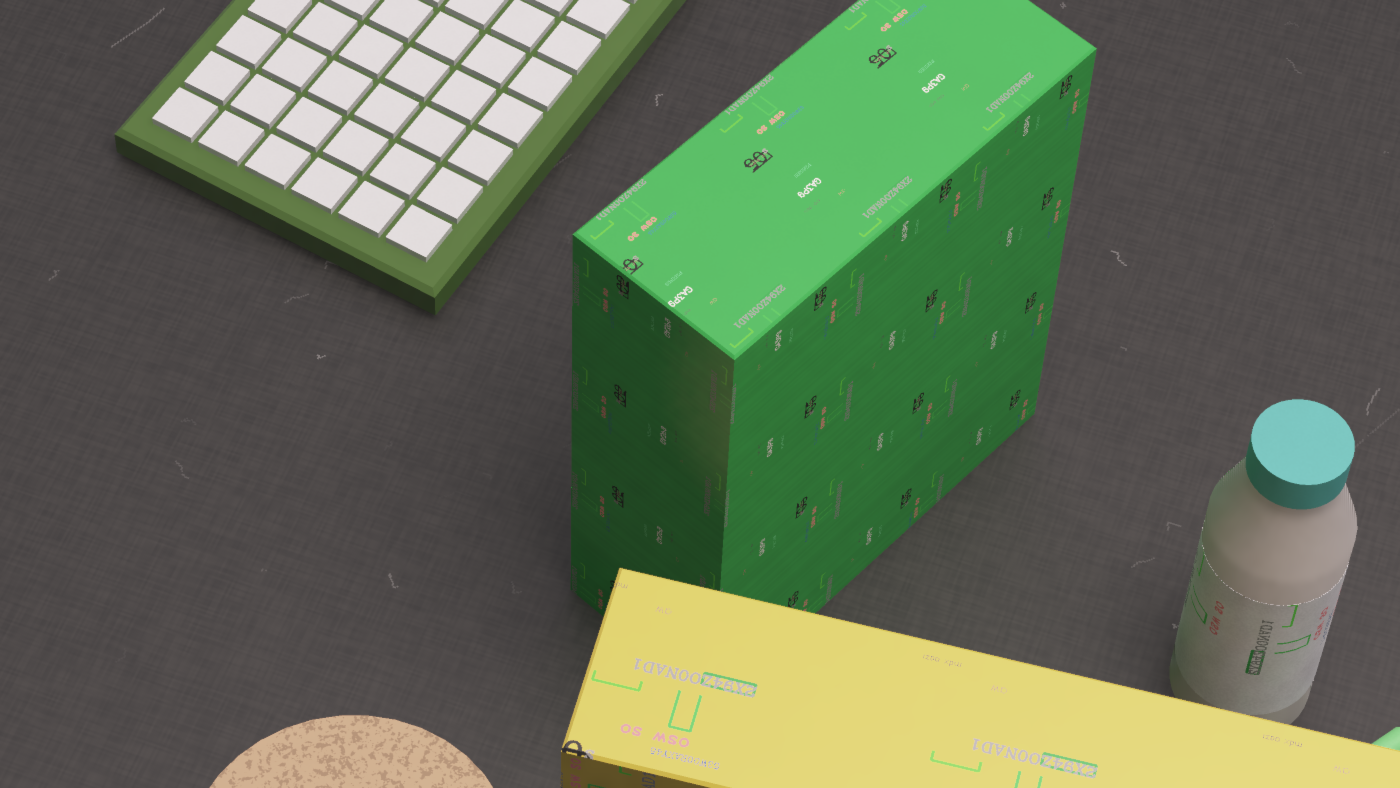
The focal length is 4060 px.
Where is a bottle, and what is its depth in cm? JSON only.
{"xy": [1269, 567], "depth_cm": 119.6}
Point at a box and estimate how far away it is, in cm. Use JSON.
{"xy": [824, 302], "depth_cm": 114.5}
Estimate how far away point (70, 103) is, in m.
1.406
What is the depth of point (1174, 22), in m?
1.441
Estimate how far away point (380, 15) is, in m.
1.410
